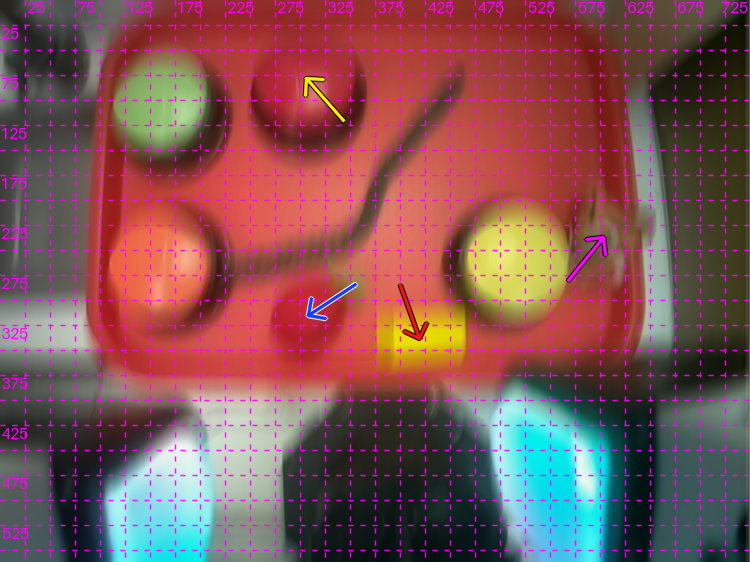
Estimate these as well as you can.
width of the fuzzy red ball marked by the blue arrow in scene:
55 millimetres
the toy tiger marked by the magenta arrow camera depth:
259 millimetres
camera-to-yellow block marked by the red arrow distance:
274 millimetres
